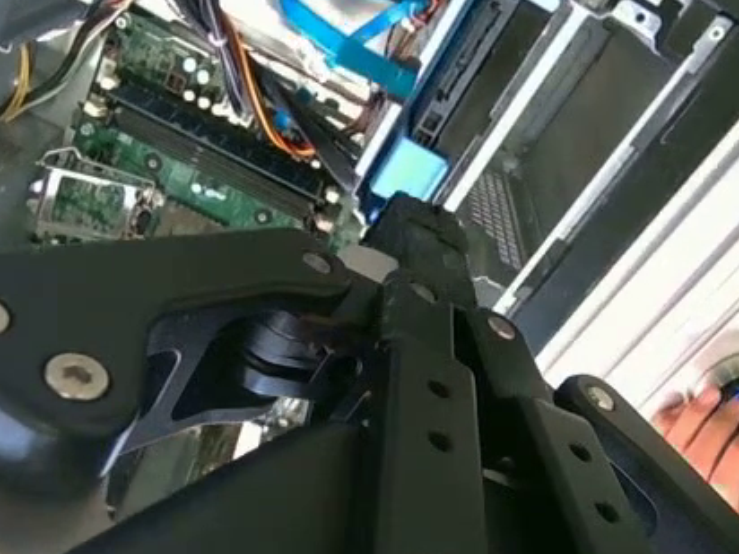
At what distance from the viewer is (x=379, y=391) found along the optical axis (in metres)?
0.094

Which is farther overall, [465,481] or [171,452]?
[171,452]

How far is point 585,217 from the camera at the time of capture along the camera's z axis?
0.273 m

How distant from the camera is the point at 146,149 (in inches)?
17.25

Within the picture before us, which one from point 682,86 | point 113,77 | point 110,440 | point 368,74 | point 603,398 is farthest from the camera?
point 113,77

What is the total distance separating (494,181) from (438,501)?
352 mm

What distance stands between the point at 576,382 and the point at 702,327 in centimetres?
42.2

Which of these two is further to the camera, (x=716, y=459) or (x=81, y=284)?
(x=716, y=459)

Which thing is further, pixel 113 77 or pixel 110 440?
pixel 113 77

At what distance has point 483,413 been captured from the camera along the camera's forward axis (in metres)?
0.114

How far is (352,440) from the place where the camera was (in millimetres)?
89

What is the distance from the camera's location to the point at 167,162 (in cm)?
44.1

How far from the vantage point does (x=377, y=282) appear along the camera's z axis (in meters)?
0.137

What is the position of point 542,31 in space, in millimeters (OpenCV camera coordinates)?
(62, -89, 255)

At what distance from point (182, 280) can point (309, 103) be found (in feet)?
0.956

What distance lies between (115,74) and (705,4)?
317 millimetres

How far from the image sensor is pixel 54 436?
0.068 metres

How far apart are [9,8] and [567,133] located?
0.272 metres

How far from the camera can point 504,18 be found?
25.3cm

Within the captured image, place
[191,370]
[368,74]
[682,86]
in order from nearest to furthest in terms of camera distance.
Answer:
1. [191,370]
2. [368,74]
3. [682,86]

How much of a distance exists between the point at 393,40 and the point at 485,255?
12.3 cm

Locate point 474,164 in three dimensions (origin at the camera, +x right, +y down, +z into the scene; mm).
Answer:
(41, -45, 281)

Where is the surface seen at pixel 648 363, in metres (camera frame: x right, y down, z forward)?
(0.204, 0.063, 0.518)
